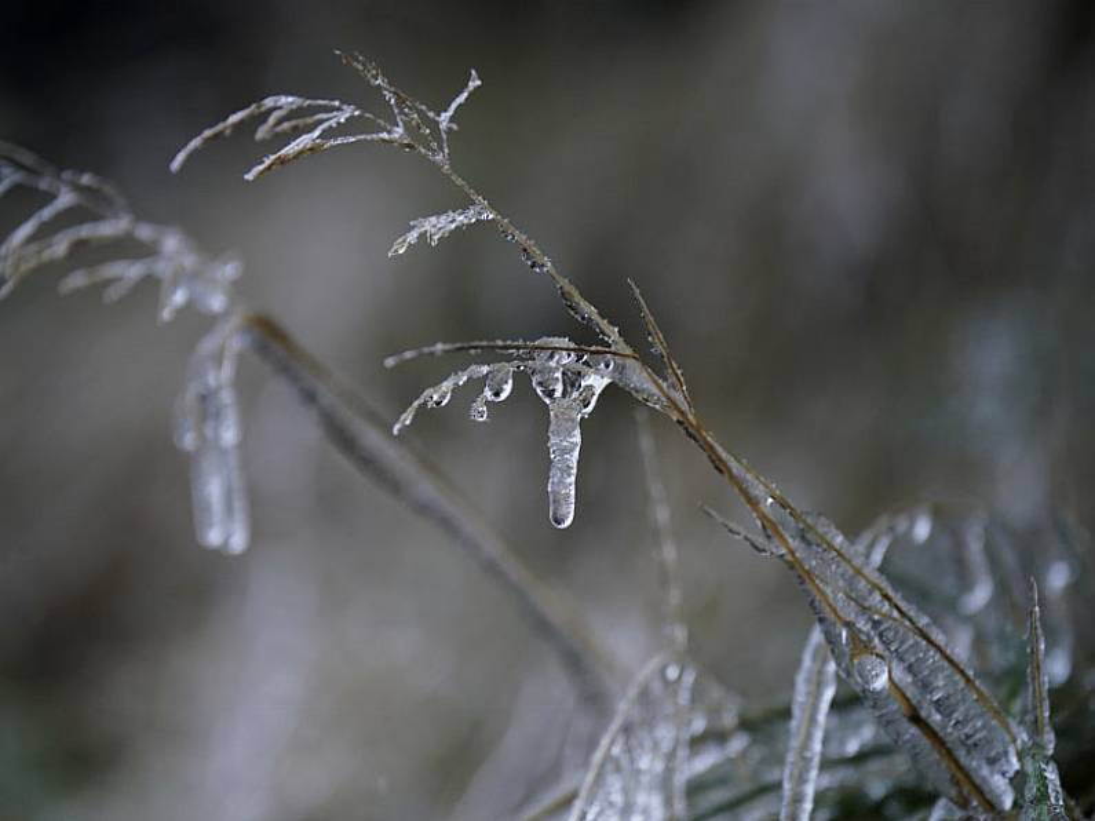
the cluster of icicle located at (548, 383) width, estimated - 1in
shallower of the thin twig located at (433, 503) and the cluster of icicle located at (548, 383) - the cluster of icicle
